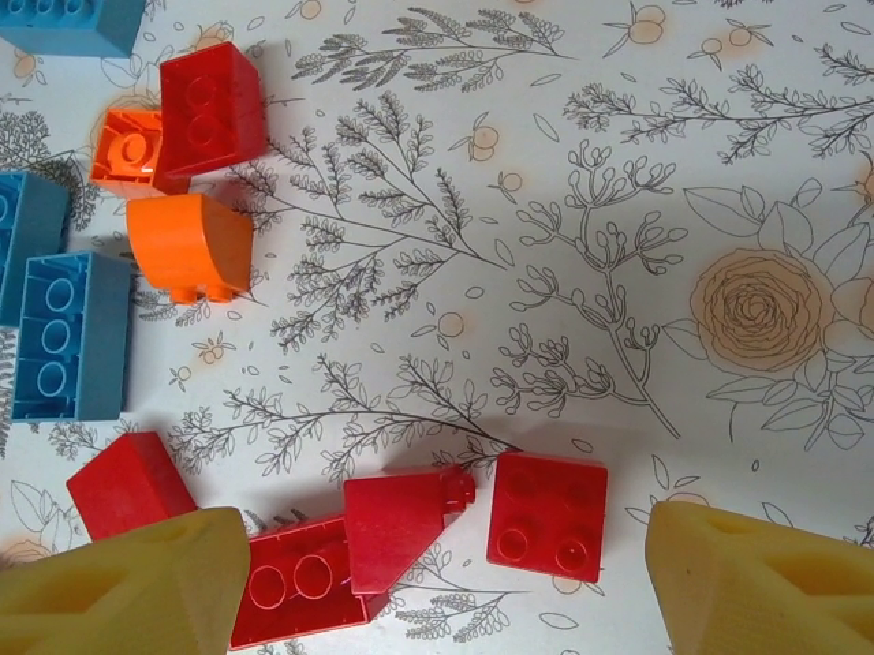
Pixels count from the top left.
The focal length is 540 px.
**If a vertical line through the gripper splits the frame and I delete the piece holding the orange plastic building brick @ (189, 242), is it the left or right piece that gets deleted?
a: right
b: left**
b: left

**After giving the photo a quarter turn to the right, is the gripper above or below the orange plastic building brick @ (189, 242)?
a: below
b: above**
a: below

